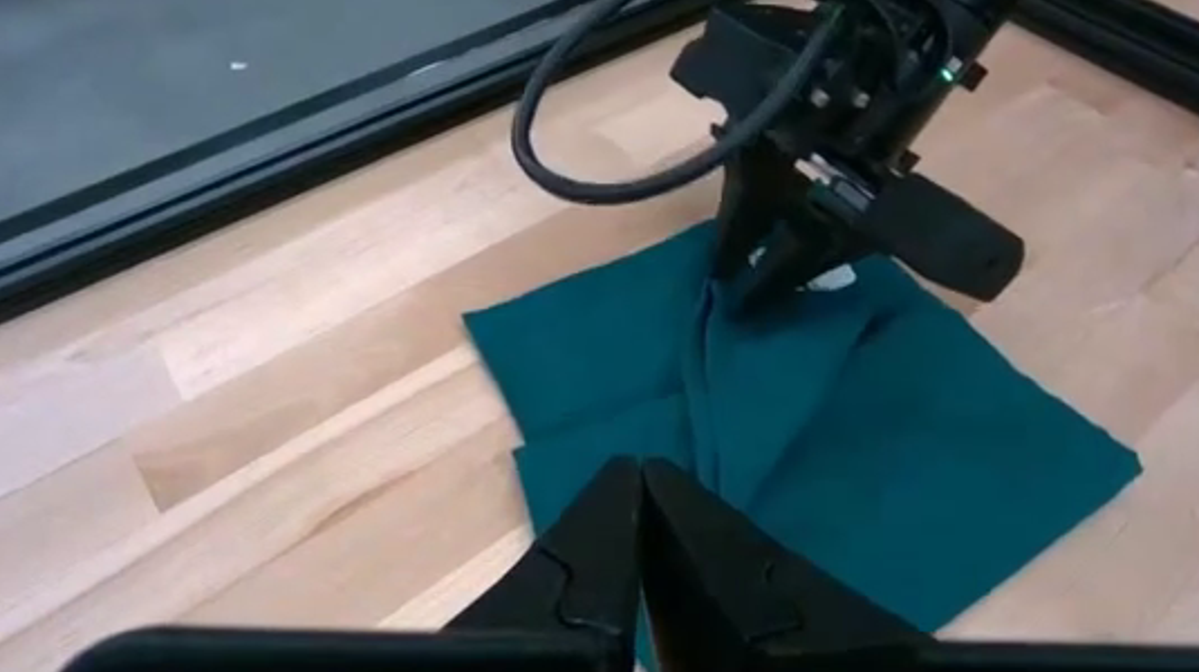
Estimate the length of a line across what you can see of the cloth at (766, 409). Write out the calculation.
Actual size ≈ 30.5 cm
Opposite edges: (472, 333), (1108, 497)
Apparent size = √((1108 - 472)² + (497 - 333)²) = 657 px
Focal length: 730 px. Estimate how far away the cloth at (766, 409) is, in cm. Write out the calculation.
Distance from the camera = focal length × actual size / apparent size = 730 × 30.5 / 657 = 33.9 cm
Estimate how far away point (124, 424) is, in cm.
33.0
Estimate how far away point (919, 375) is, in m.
0.361
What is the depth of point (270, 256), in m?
0.393
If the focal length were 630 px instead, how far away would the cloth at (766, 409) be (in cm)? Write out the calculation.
Distance from the camera = focal length × actual size / apparent size = 630 × 30.5 / 657 = 29.2 cm
